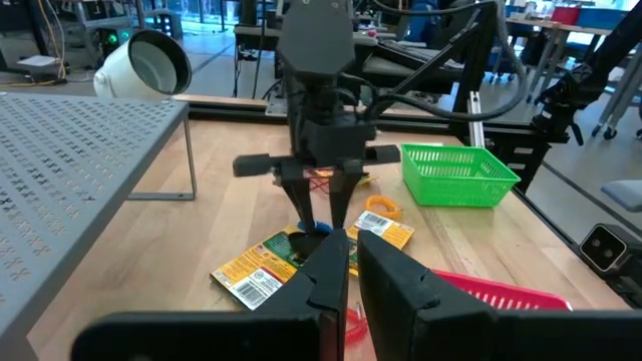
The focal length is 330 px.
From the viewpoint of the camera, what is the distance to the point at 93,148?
270mm

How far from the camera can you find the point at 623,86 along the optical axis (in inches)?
130.82

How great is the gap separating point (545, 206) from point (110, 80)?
2461 millimetres

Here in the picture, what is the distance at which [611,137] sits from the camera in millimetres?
3437

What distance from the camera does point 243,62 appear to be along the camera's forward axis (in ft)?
4.154

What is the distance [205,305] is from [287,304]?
0.282 metres

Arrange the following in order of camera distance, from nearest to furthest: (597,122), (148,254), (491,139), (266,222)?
1. (148,254)
2. (266,222)
3. (491,139)
4. (597,122)

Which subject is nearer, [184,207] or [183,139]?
[184,207]

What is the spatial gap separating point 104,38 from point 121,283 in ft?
15.241

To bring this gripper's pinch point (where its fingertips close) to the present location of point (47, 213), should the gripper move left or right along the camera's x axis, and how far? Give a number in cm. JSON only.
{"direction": "left", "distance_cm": 17.6}

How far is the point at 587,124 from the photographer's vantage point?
351.7 centimetres

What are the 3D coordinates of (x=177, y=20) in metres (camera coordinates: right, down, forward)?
(-2.120, -2.362, 4.662)

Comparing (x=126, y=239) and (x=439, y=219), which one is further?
(x=439, y=219)

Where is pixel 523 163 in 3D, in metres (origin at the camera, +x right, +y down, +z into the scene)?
(0.490, -0.048, 0.792)

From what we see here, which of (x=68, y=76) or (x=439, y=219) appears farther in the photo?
(x=68, y=76)

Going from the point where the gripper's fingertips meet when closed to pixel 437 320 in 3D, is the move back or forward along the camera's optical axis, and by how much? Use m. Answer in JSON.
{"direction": "back", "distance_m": 0.058}

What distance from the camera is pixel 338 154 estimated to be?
30.1cm

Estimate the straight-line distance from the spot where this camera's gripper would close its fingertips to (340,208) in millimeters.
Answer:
251

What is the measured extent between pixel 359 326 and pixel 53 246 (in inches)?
9.30

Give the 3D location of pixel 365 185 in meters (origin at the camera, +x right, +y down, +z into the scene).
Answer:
(0.068, 0.002, 0.525)

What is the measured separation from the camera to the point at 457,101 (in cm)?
73.0

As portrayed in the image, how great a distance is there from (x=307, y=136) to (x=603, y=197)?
287.4 centimetres

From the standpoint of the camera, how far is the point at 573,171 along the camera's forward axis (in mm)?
2671

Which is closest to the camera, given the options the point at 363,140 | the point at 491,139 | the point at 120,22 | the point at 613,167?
the point at 363,140

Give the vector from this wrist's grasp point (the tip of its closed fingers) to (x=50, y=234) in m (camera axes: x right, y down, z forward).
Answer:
(-0.161, 0.009, 0.068)

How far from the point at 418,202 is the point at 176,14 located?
17.512 feet

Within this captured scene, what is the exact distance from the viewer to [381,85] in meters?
1.063
